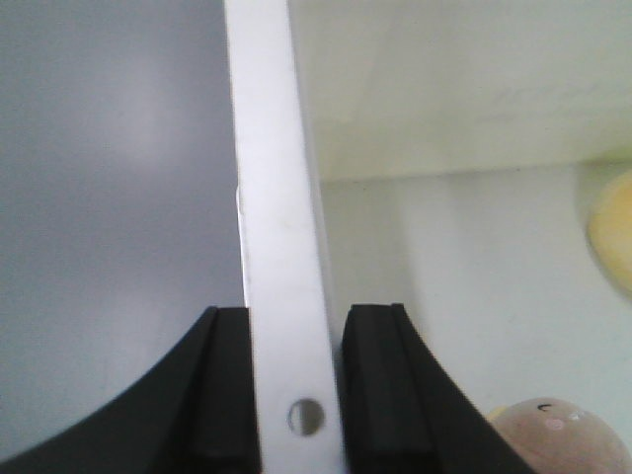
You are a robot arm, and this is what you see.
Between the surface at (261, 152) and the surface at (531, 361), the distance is 11.0 inches.
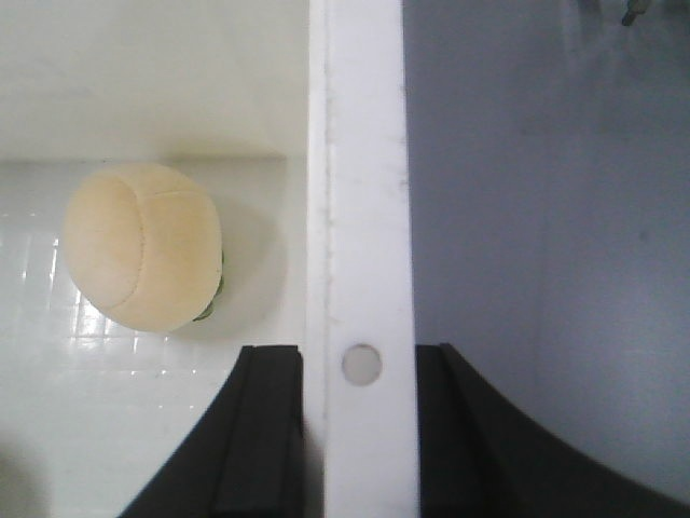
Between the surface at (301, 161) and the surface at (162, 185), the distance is 6.2 inches.
